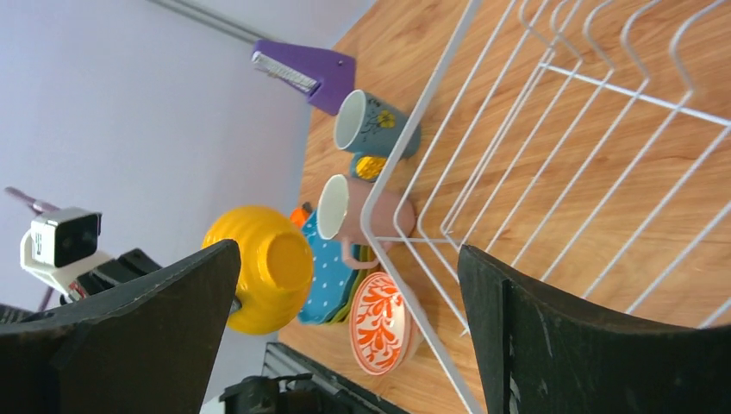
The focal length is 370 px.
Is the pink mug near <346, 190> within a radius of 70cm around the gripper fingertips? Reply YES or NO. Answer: YES
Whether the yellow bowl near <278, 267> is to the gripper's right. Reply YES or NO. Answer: NO
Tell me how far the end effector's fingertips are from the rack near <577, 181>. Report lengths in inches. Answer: 10.1in
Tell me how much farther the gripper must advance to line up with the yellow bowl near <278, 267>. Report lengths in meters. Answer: 0.084m
